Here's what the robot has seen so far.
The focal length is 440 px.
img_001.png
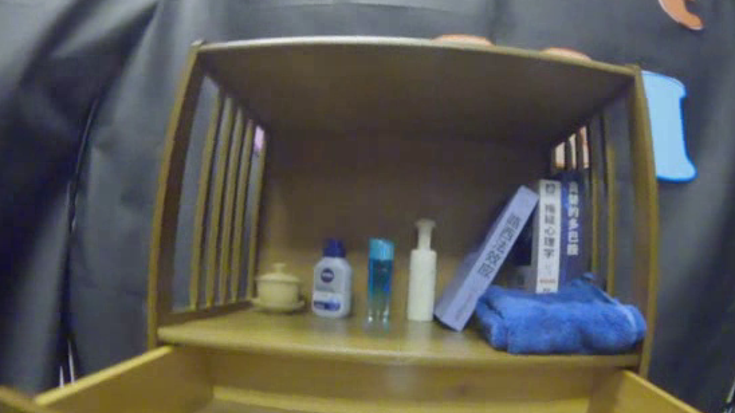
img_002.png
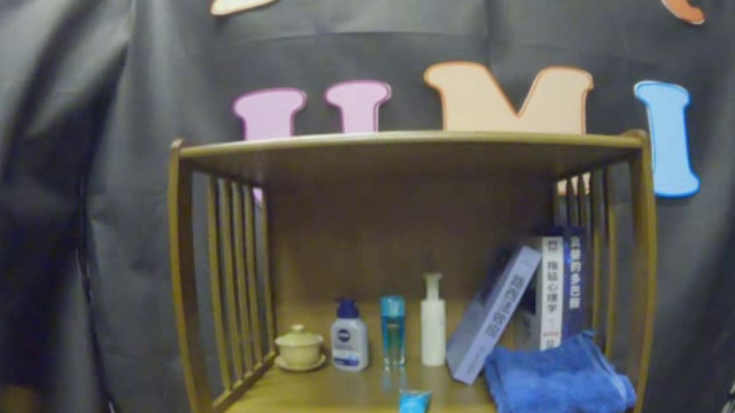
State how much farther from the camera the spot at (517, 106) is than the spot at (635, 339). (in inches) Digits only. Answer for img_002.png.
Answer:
17.1
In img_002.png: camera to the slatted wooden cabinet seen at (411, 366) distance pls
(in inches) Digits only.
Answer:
28.3
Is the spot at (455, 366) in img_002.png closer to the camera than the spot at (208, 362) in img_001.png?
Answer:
no
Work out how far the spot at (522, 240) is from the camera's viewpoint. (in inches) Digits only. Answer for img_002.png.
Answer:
26.4
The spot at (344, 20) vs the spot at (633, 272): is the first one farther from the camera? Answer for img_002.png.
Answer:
yes
